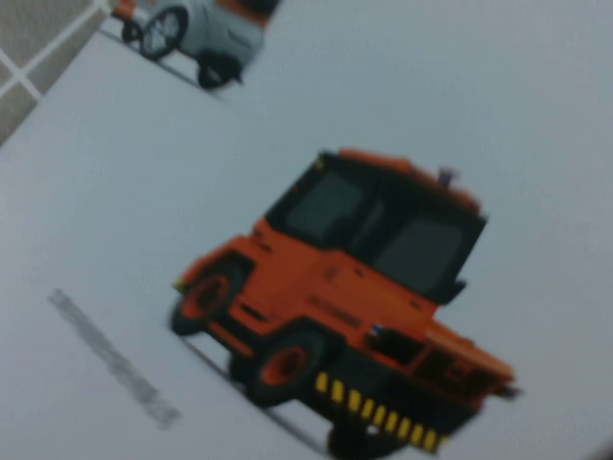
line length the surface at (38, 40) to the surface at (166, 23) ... 2.0 inches
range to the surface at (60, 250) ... 8.0 inches
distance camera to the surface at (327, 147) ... 7.7 inches
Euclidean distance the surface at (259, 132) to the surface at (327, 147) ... 1.0 inches
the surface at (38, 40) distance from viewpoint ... 8.7 inches
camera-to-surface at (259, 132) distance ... 7.9 inches
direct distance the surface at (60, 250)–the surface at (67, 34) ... 3.3 inches
